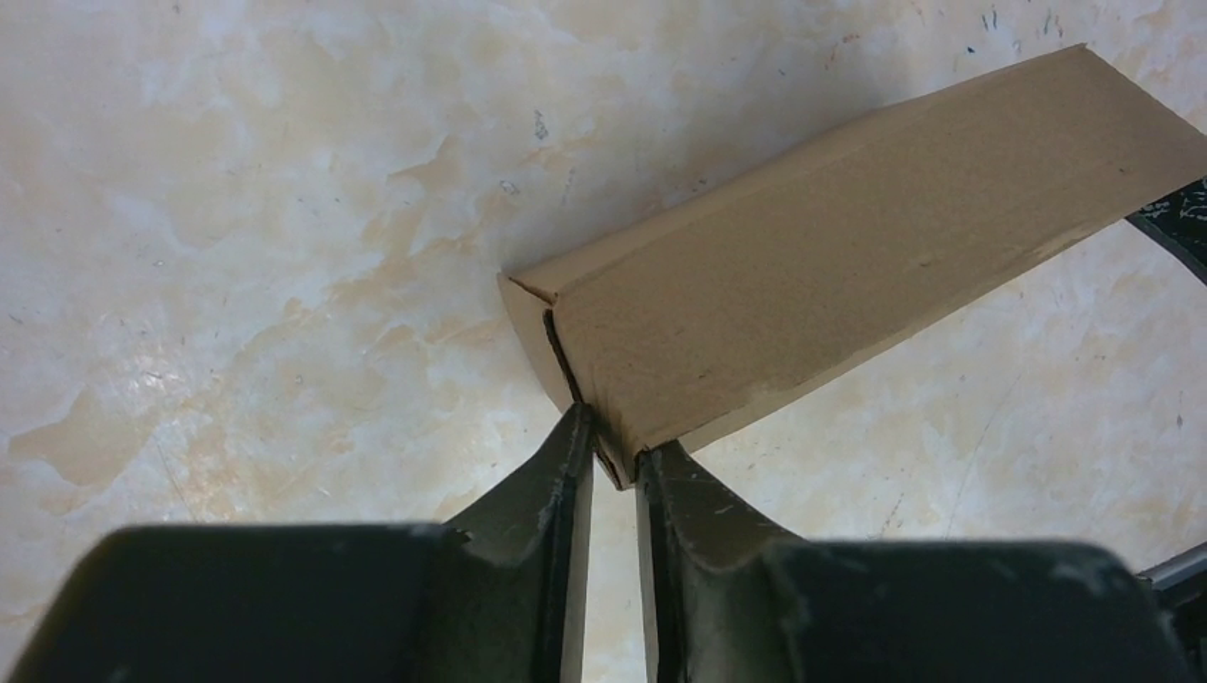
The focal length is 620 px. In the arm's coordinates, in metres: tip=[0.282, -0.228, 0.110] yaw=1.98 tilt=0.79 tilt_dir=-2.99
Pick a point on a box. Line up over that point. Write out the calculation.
Box: pixel (735, 299)
Where the gripper would land: (613, 421)
Offset right in the picture ~ 0.024 m
Offset up in the picture ~ 0.030 m
Picture right, in the arm's axes = (cos(yaw), sin(yaw)) = (cos(1.98), sin(1.98)) = (-0.398, 0.917)
Picture up, in the arm's axes = (-sin(yaw), cos(yaw)) = (-0.917, -0.398)
Move = offset right * picture right + offset up * picture up = 0.024 * (-0.398, 0.917) + 0.030 * (-0.917, -0.398) = (-0.037, 0.010) m
Target = tip + move = (0.282, -0.228) + (-0.037, 0.010) = (0.245, -0.218) m
Distance to move = sqrt((-0.037)**2 + 0.010**2) = 0.038 m
Already lined up (within 0.02 m)? 0.038 >= 0.02, so no
